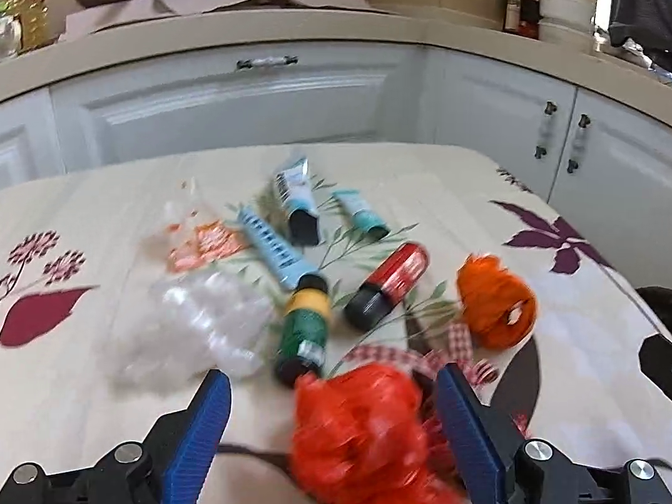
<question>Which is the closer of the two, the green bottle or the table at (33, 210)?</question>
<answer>The green bottle.</answer>
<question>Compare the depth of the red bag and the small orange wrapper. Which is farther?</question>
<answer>The small orange wrapper.</answer>
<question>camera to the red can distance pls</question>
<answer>Around 21.6 cm.</answer>
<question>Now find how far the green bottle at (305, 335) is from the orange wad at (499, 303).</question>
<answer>Around 10.1 cm.</answer>
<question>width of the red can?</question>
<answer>Around 2.3 cm.</answer>
